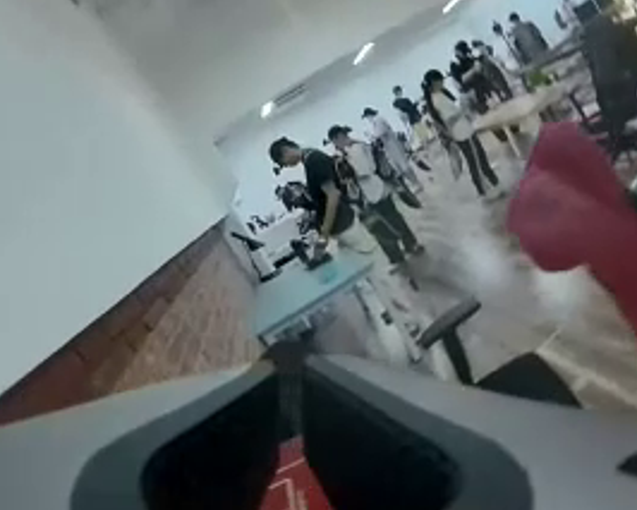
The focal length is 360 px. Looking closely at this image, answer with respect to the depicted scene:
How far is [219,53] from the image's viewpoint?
287.7 cm

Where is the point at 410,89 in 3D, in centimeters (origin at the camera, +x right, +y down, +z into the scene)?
(107.5, -182.5, 371.0)

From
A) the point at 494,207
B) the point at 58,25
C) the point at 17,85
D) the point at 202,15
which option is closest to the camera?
the point at 17,85

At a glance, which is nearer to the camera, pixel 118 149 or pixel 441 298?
pixel 118 149

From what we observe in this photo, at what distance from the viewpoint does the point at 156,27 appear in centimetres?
240.4

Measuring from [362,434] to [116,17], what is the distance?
2.98 metres

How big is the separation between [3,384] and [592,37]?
391.1 cm

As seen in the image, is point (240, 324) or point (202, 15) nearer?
point (240, 324)

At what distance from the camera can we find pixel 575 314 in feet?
5.99

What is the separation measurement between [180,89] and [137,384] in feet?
9.85

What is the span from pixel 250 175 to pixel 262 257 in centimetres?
107.4

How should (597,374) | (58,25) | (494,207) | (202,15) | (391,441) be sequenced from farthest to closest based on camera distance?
(494,207) > (202,15) > (597,374) > (58,25) > (391,441)

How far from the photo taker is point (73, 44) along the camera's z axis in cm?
100.2

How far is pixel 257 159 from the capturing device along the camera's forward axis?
150.88 inches

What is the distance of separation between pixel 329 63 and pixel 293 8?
0.64 metres

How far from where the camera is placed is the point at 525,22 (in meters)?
3.40

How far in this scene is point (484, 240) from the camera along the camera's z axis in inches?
117.22

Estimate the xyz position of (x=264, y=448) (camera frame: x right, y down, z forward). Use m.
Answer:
(-0.015, 0.059, 0.105)

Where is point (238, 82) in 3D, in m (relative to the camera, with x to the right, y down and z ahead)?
(-0.750, -1.616, 3.053)

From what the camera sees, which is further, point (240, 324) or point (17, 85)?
point (240, 324)

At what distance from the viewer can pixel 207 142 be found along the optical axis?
127.44 inches

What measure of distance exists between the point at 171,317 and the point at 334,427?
1.12 meters

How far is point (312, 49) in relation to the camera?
306.2cm
